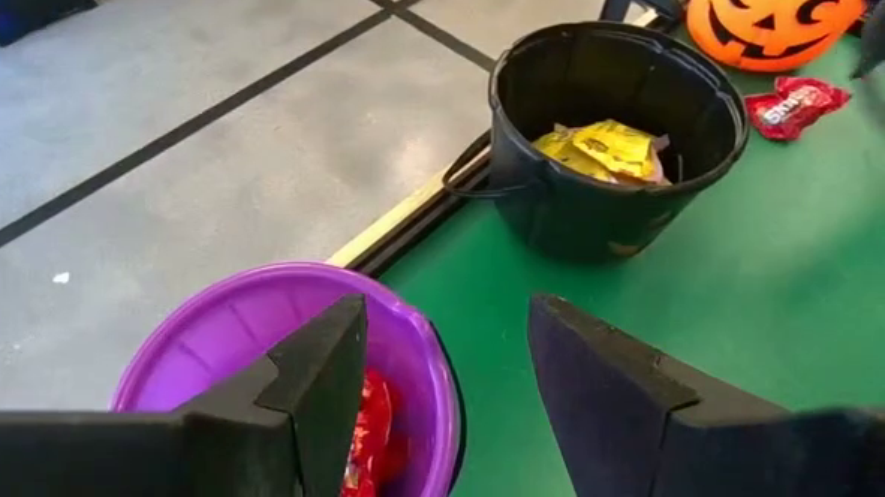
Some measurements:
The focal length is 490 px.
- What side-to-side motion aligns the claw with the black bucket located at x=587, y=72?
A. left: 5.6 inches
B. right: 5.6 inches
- B.
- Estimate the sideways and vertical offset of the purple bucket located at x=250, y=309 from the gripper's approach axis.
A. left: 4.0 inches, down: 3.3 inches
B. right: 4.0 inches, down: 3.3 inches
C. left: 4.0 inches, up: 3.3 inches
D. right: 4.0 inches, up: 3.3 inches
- A.
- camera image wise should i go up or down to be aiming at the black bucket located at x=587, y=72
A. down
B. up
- B.
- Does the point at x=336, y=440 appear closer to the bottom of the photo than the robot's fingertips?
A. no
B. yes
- B.
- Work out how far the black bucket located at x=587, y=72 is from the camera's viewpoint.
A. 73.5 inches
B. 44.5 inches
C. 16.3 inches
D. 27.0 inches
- C.
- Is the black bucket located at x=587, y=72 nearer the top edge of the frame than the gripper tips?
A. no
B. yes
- B.
